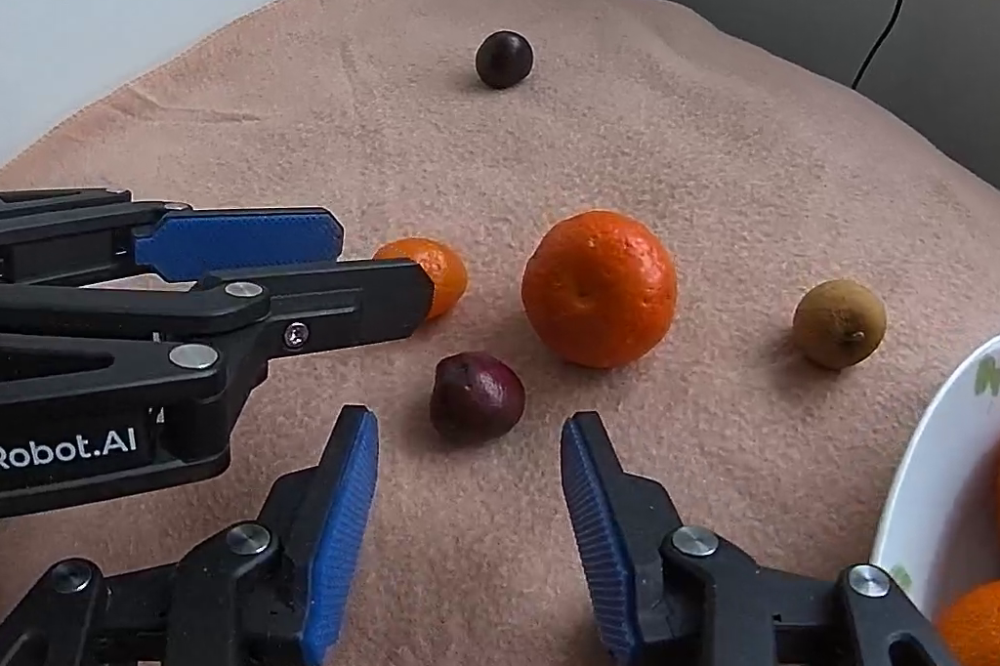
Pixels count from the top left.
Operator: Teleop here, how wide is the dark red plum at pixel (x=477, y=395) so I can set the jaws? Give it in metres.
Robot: 0.024
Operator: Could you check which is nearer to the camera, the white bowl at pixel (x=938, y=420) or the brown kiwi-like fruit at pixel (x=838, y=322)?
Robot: white bowl
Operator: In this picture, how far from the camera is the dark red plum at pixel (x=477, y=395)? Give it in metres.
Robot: 0.144
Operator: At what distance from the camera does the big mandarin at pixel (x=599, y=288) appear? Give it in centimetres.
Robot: 14.3
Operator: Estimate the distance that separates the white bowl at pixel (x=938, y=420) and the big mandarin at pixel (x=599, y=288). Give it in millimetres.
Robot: 93
